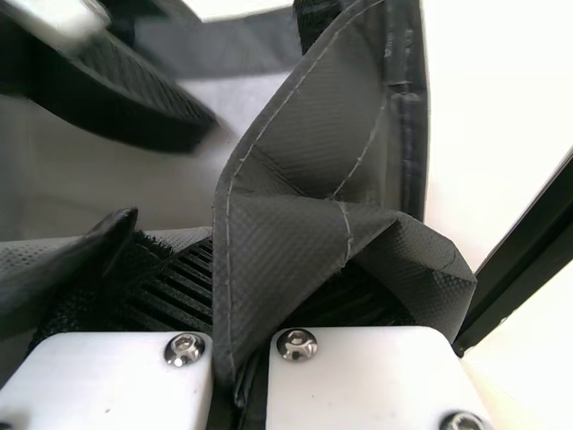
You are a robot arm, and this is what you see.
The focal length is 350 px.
The image puts the spot at pixel [483, 377] at a depth of 367 millimetres.
The spot at pixel [520, 55] has a depth from the camera of 206 millimetres.
Between the spot at pixel [539, 362] and the spot at pixel [474, 179], the distance is 185 millimetres.
From the lens, the spot at pixel [474, 179] is about 267 millimetres away.
Along the camera's viewing axis, the spot at pixel [543, 227] is 248 millimetres out.
The real-world distance between the spot at pixel [526, 161] and the spot at pixel [546, 322] is approximately 144 millimetres.
Of the two, the spot at pixel [539, 362] and the spot at pixel [526, 161], the farther is the spot at pixel [539, 362].
